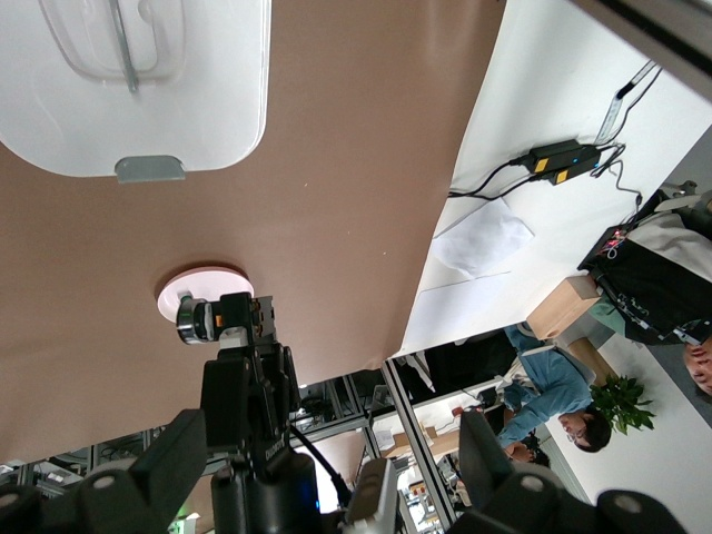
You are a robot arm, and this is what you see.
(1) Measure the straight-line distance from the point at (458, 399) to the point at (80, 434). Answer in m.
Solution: Best guess: 1.615 meters.
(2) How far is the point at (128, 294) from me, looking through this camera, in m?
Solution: Depth: 0.790 meters.
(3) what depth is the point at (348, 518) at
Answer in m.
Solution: 0.305 meters, roughly.
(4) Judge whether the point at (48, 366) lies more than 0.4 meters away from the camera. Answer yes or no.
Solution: yes
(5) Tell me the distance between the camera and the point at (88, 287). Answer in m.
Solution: Estimated at 0.745 meters.
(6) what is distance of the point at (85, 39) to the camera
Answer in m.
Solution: 0.331 meters, roughly.
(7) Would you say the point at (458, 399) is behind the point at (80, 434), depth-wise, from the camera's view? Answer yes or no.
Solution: yes
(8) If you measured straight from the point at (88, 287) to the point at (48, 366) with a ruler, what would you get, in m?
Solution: 0.276 meters
